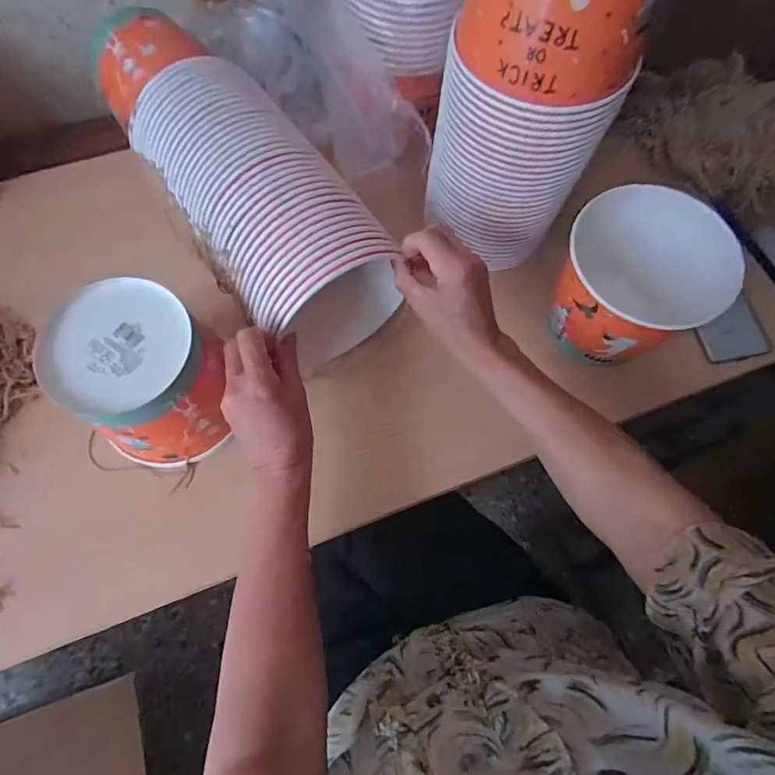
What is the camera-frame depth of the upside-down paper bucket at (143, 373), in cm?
46.4
